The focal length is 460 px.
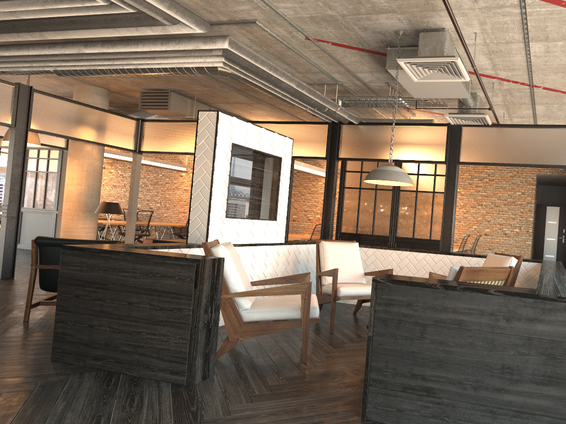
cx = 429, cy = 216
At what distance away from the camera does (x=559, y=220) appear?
13507mm

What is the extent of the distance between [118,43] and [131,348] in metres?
3.23

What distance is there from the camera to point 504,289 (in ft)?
8.36

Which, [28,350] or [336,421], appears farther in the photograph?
[28,350]

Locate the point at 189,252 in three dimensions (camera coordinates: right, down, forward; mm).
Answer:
(-2161, 321, 4160)

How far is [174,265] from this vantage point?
304 cm

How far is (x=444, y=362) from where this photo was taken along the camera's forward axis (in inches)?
101

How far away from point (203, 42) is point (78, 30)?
1066 mm

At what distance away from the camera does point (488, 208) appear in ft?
37.8

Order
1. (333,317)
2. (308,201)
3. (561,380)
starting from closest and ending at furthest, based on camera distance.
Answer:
(561,380), (333,317), (308,201)

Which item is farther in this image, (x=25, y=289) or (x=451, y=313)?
(x=25, y=289)

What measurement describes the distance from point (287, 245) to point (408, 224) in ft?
9.23

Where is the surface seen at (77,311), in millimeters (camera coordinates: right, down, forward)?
(-2460, 667, 3223)

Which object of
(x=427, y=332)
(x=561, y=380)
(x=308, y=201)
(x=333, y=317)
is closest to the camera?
(x=561, y=380)

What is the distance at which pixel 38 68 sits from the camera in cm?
559

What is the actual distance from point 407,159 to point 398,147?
9.4 inches

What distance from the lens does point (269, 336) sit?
4355 mm

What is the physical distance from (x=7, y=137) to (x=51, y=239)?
3787 mm

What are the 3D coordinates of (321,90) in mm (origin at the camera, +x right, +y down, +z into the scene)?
(-1632, -1915, 6961)

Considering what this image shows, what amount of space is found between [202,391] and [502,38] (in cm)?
402

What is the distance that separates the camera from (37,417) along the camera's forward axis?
2.41 metres

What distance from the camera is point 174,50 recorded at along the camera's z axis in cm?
462

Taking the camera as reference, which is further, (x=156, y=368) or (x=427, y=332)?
(x=156, y=368)
